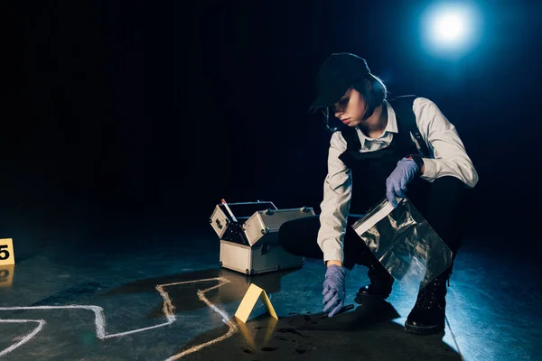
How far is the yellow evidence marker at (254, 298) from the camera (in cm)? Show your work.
Edges: (234, 315), (277, 315)
Actual span parallel to the image plane ≈ 21.4 cm
Span in pixels = 277 - 234 = 43 px
Focal length ≈ 460 px
Depth = focal length * actual span / span in pixels = 460 * 21.4 / 43 = 228.9 cm
